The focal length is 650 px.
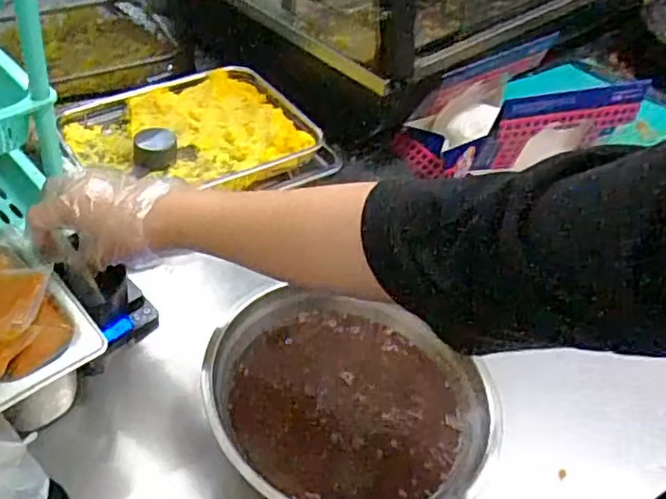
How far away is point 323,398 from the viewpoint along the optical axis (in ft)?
1.90

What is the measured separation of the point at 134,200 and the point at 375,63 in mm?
397

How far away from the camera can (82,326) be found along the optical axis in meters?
0.51

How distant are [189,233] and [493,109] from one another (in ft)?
1.68

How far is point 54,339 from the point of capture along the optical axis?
1.584ft

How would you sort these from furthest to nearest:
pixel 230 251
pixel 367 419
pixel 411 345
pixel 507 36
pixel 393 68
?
pixel 507 36, pixel 393 68, pixel 411 345, pixel 367 419, pixel 230 251

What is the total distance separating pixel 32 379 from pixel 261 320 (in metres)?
0.22

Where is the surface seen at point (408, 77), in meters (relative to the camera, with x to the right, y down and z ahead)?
(0.088, -0.209, 0.805)

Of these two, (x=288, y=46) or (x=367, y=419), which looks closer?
(x=367, y=419)

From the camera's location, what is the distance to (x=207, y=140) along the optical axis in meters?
0.82

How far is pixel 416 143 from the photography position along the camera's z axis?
868mm

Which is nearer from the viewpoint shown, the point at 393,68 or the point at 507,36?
the point at 393,68

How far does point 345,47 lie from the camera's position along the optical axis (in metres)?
0.84

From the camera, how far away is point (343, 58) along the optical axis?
0.81m

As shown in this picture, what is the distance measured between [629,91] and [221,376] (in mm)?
533

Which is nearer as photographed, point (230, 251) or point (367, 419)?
point (230, 251)

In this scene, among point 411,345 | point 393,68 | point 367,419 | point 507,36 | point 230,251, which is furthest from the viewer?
point 507,36

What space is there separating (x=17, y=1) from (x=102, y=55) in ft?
1.68

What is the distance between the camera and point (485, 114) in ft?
2.87

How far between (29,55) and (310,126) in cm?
39.6

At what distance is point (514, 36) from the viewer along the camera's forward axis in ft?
3.00

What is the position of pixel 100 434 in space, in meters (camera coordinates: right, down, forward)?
(-0.219, 0.177, 0.597)

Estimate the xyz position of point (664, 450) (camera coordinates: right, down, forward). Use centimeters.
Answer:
(25.5, 15.7, 59.1)
